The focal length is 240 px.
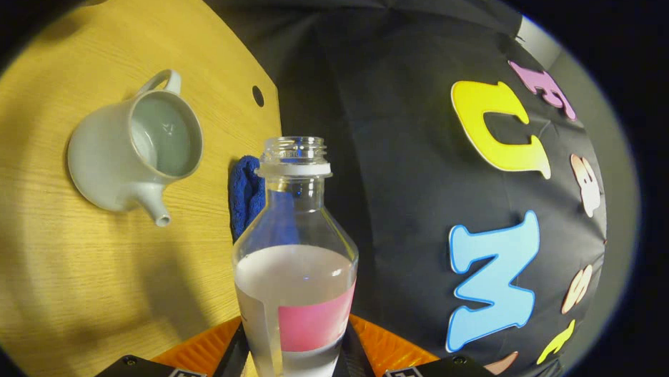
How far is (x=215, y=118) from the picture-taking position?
0.951 feet

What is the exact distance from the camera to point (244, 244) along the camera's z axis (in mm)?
80

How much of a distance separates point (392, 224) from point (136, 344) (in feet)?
1.443

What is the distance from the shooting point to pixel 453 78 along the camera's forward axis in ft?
1.515

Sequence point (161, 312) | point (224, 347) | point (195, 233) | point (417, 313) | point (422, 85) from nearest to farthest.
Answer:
point (224, 347), point (161, 312), point (195, 233), point (417, 313), point (422, 85)

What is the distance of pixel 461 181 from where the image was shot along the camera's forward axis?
43.0cm

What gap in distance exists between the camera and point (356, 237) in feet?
1.425

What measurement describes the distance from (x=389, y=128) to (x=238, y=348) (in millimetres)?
489

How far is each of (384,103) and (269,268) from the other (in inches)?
20.00

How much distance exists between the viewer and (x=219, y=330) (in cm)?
8.4

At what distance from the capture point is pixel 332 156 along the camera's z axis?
0.475 meters

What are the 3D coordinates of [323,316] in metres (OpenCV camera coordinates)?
(-0.002, 0.055, 0.074)

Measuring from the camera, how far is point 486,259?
1.280 ft

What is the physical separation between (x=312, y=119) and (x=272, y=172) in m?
0.456

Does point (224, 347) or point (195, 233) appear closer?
point (224, 347)

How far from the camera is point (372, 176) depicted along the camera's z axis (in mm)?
455

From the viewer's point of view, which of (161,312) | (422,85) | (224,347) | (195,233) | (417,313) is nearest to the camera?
(224,347)

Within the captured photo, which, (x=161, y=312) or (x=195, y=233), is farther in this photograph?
(x=195, y=233)

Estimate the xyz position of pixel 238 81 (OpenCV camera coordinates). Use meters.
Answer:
(-0.178, -0.255, 0.383)

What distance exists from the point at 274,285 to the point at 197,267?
177 millimetres

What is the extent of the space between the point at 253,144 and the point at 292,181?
342mm

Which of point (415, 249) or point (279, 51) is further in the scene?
point (279, 51)

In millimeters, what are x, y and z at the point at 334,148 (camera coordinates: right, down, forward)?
(1, -97, 478)
